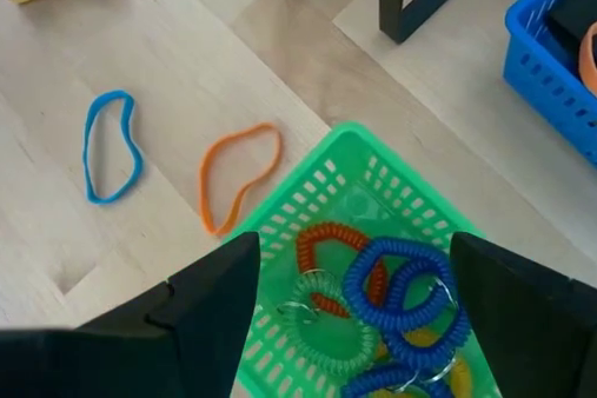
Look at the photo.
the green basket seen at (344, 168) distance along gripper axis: 8.9 centimeters.
